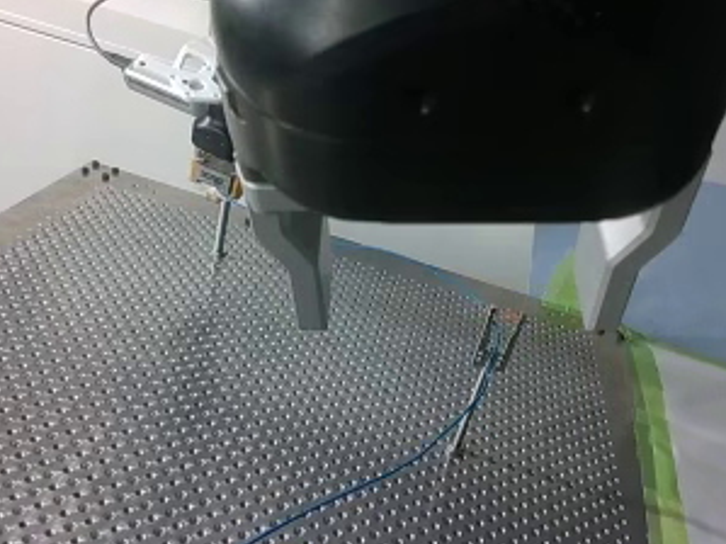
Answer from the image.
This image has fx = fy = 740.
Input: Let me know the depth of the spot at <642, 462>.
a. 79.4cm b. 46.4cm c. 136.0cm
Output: a.
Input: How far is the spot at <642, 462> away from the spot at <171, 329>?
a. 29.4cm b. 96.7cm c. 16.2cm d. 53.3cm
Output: d.
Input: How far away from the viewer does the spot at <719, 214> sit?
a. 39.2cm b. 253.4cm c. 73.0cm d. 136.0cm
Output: d.
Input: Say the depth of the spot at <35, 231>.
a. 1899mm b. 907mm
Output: b.
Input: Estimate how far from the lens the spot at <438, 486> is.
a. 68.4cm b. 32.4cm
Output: a.
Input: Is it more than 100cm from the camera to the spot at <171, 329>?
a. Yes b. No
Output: b.
